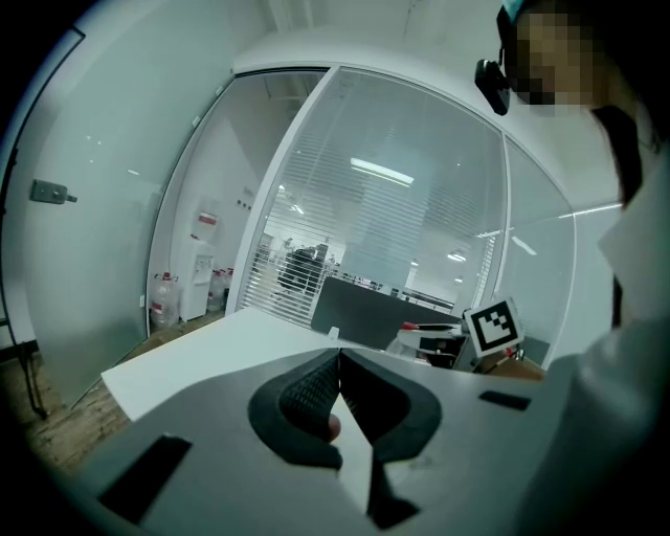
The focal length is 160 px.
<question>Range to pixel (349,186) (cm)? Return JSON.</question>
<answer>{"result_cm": 68.1}</answer>
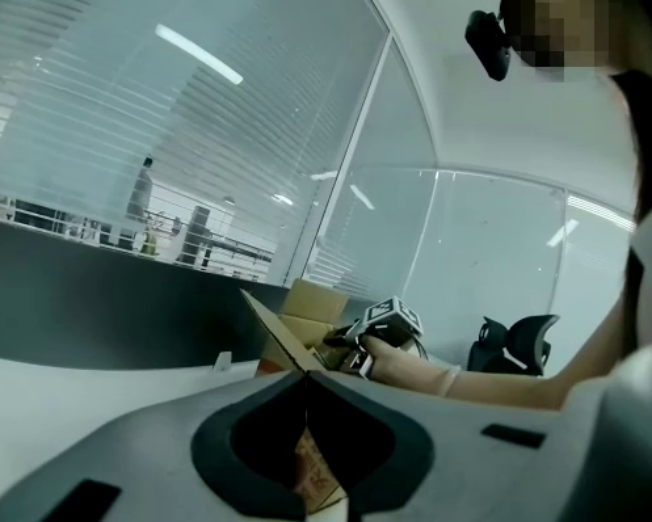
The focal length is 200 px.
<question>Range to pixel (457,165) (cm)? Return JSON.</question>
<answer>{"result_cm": 155.8}</answer>
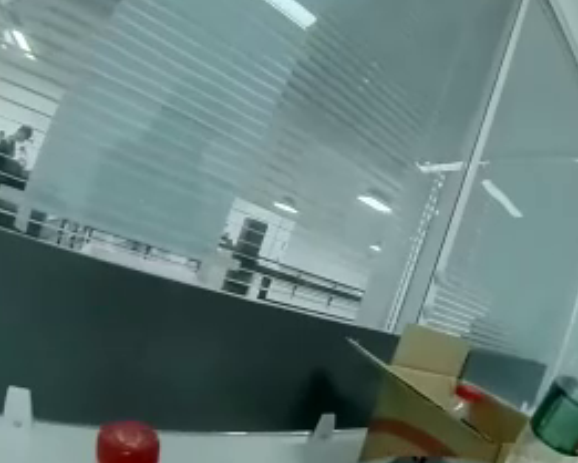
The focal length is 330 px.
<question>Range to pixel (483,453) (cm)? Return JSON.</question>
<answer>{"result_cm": 28.7}</answer>
